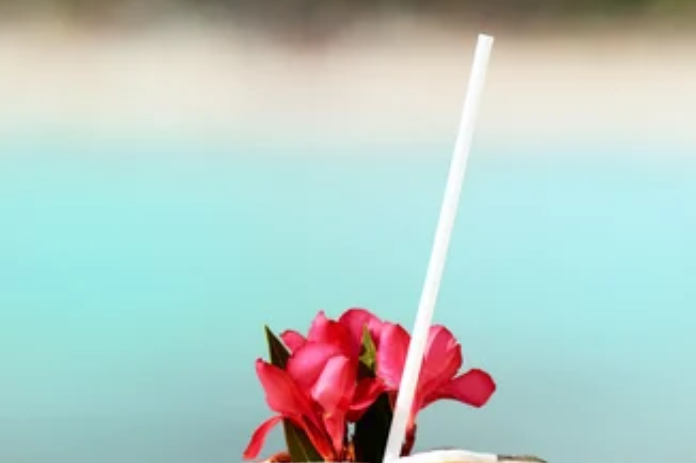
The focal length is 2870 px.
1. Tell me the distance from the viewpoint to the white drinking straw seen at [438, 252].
around 985 mm
